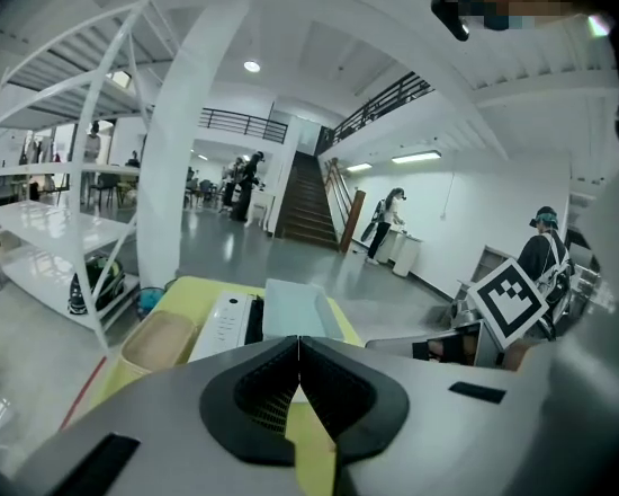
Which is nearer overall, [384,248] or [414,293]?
[414,293]

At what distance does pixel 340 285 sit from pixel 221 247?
155.4 cm

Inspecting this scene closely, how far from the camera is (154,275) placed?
3.022 ft

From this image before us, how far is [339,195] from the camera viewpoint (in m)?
4.11

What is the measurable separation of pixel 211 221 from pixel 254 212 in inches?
36.86

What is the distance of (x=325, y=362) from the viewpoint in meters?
0.08

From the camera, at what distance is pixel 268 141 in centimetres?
584.2

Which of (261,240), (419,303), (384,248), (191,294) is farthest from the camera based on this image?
(384,248)

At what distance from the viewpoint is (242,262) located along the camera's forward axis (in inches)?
70.73

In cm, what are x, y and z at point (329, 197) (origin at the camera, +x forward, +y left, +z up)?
(479.8, -57.5, 144.5)

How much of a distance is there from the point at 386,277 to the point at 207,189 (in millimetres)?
5708

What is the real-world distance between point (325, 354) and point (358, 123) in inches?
226.49

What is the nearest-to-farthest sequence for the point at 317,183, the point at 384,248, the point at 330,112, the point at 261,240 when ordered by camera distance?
the point at 261,240 < the point at 384,248 < the point at 317,183 < the point at 330,112

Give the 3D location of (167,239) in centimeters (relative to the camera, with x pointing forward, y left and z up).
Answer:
(94.7, 97.6, 6.4)

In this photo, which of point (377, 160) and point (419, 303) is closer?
point (419, 303)

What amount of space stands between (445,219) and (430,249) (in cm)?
60.6

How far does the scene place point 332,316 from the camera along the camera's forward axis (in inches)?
15.11

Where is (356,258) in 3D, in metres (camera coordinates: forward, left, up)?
(3.206, -0.895, -0.203)

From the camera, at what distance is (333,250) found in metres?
3.33

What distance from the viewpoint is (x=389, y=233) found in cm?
335.5

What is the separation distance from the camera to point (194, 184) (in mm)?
3801

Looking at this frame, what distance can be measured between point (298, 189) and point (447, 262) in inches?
144.61

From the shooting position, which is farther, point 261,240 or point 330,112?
point 330,112
